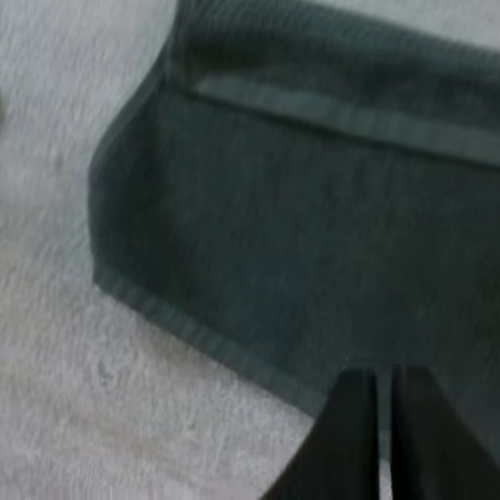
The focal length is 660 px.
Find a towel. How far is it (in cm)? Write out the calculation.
Location: (371, 228)
Edges: (306, 412), (427, 37)
Apparent size = sqrt((427 - 306)^2 + (412 - 37)^2) = 394 px
Real size ≈ 21.1 cm
Distance from the camera = focal length * real size / apparent size = 660 * 21.1 / 394 = 35.3 cm
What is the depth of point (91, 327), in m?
0.383
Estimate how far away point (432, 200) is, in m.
0.349
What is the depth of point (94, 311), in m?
0.384
